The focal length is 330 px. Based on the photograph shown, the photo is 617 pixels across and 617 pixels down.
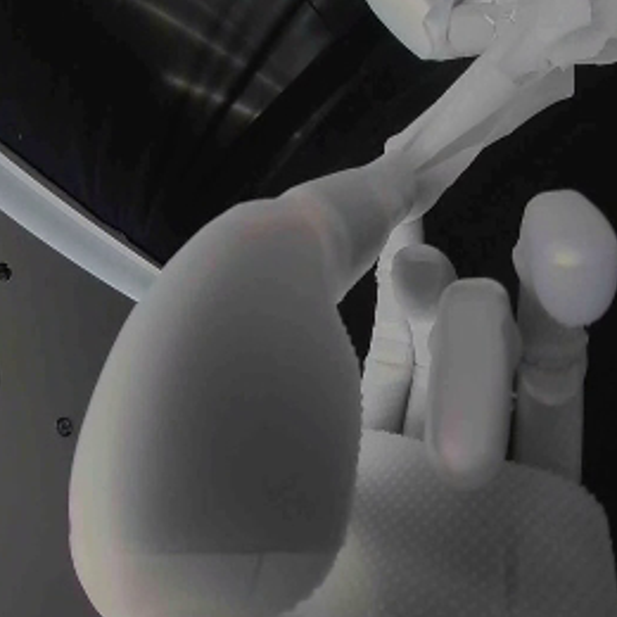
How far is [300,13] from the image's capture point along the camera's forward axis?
35.96 inches

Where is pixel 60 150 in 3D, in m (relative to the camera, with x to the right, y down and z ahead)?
(-0.999, -0.479, 1.025)

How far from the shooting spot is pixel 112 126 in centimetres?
102.2

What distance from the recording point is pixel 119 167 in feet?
3.666

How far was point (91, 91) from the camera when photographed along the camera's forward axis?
3.039 ft

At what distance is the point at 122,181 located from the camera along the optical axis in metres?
1.152

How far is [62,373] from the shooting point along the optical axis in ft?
3.002

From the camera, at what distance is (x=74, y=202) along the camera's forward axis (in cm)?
115.4

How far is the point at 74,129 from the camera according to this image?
0.991 metres

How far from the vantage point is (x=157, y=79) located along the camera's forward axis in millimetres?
960

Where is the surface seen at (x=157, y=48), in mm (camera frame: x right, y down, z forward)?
(-526, -691, 900)
